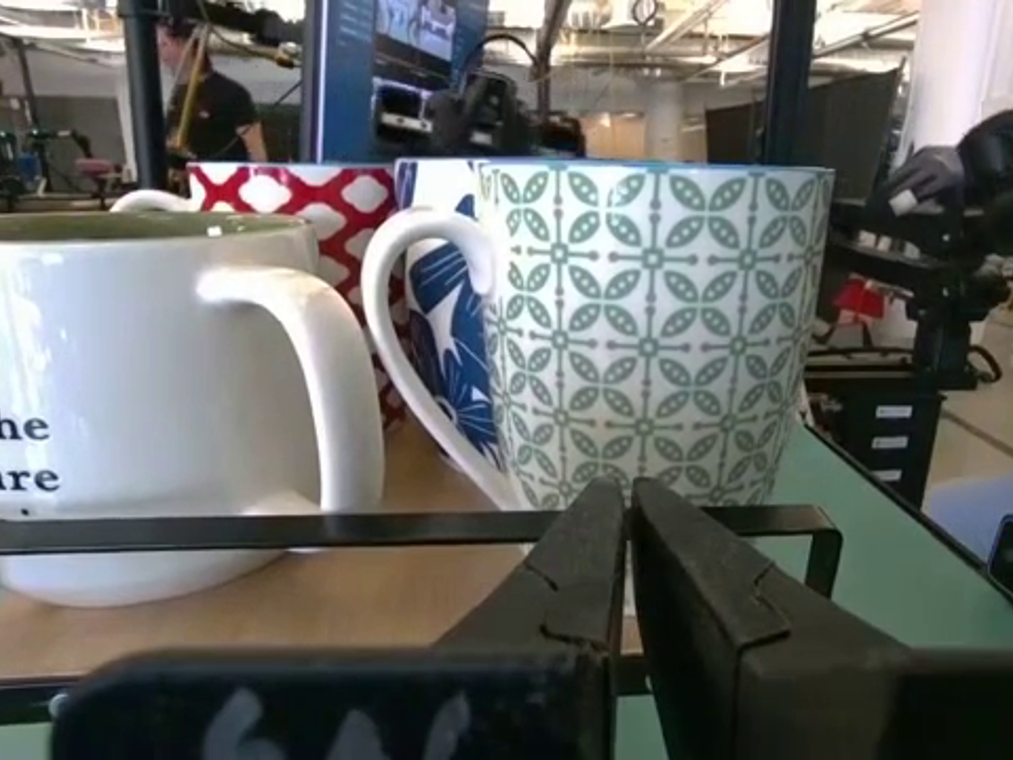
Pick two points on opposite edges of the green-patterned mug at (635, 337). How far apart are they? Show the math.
Actual size ~ 9.9 cm
Edge pixels: (370, 328), (807, 343)
Size in pixels = sqrt((807 - 370)**2 + (343 - 328)**2) = 437 px
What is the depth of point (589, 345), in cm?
14.5
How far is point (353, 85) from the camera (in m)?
0.942
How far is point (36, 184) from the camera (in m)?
3.591
